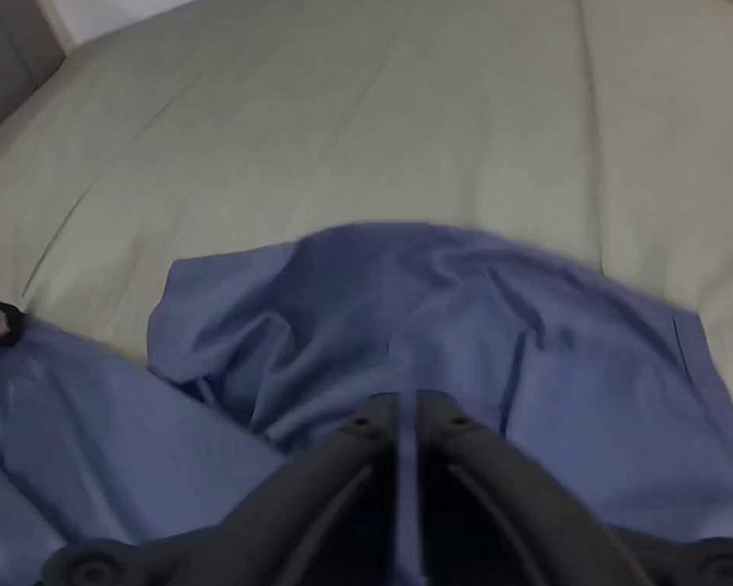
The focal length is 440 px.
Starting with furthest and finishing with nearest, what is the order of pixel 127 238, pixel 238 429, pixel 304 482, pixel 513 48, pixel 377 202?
pixel 513 48 > pixel 127 238 > pixel 377 202 > pixel 238 429 > pixel 304 482

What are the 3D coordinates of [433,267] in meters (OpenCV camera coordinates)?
(0.039, -0.015, 0.255)

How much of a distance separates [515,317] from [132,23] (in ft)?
3.748

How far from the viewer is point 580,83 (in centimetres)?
35.1

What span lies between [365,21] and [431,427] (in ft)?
1.881

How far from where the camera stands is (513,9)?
1.514ft

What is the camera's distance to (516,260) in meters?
0.250

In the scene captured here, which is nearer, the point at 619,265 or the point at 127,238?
the point at 619,265

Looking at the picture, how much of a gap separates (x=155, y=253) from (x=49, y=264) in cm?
14.5

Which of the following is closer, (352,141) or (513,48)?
(352,141)

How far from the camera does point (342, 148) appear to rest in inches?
14.21

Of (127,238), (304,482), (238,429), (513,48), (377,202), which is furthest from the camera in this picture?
(513,48)

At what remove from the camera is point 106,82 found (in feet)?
2.031

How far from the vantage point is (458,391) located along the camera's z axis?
22.3cm

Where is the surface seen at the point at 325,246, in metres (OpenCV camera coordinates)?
(-0.027, -0.030, 0.282)

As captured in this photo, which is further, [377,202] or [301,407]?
[377,202]

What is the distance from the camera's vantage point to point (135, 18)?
0.851 m

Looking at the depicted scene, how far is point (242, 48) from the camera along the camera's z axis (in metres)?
0.545

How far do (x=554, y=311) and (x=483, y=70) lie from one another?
0.928 feet

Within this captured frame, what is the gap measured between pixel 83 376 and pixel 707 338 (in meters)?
0.414

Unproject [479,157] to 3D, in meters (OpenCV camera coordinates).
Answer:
(0.088, -0.105, 0.322)

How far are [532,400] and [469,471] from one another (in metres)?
0.152

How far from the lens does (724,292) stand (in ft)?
0.709
